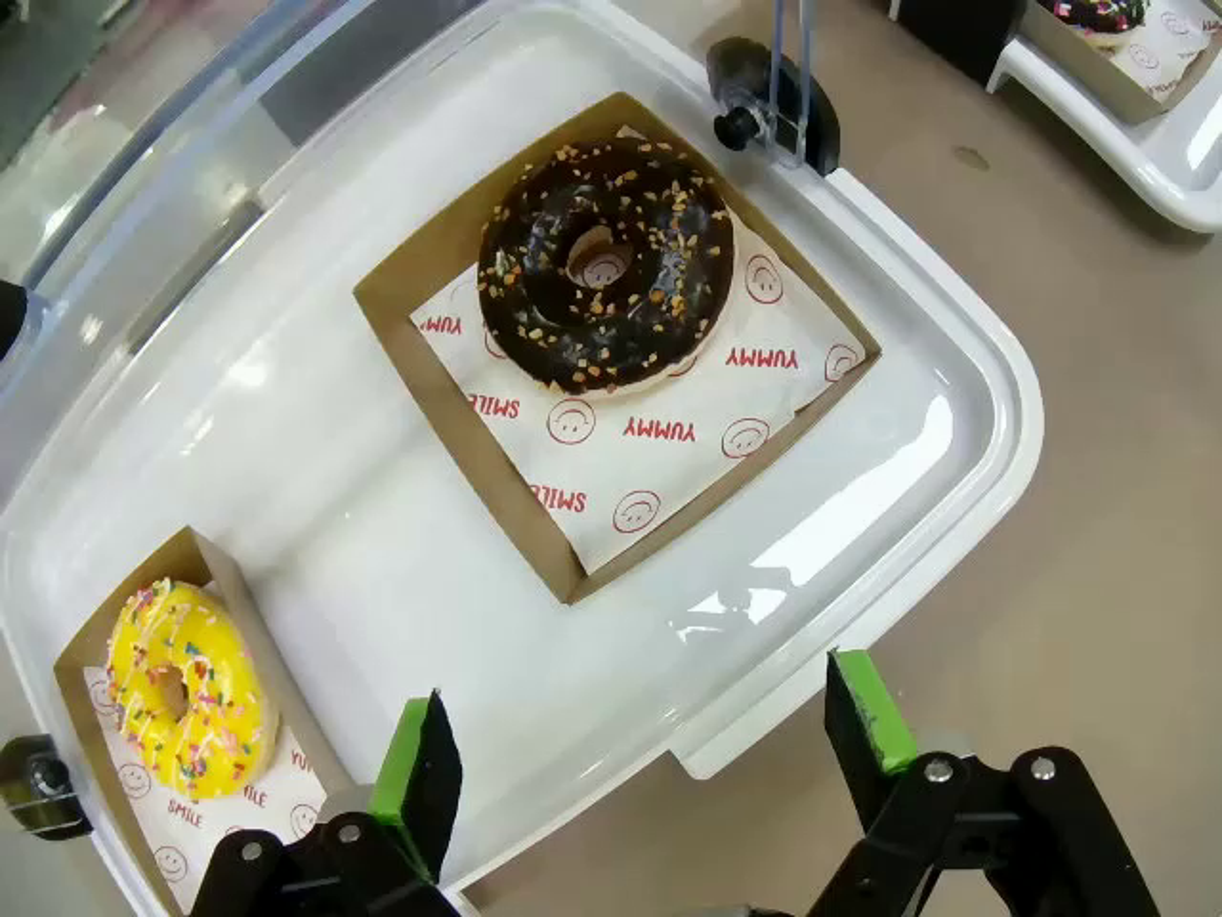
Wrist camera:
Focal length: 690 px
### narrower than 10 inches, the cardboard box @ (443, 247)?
Yes

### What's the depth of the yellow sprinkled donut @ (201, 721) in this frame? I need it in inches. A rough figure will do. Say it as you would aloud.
Nine inches

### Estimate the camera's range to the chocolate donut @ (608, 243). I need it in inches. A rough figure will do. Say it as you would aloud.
Nine inches

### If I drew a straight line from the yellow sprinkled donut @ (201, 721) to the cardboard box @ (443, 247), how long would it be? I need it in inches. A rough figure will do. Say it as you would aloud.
Eight inches

